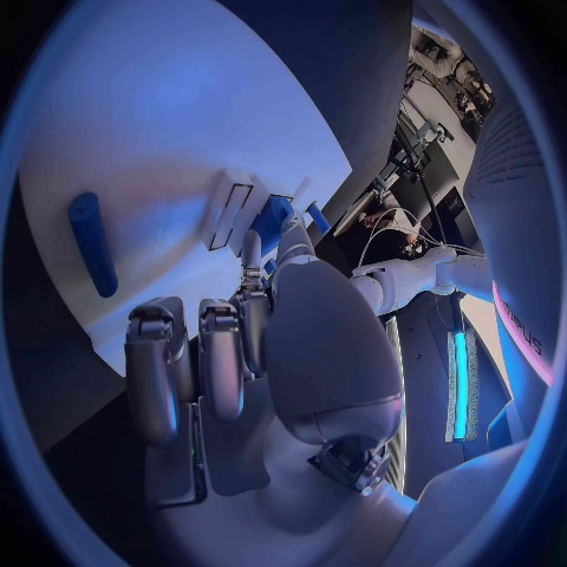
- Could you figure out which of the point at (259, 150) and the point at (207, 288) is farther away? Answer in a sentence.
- The point at (207, 288) is deeper.
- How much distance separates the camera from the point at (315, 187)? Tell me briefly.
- Roughly 203 mm from the viewpoint.
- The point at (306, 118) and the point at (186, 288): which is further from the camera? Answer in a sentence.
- I'd go with the point at (186, 288).
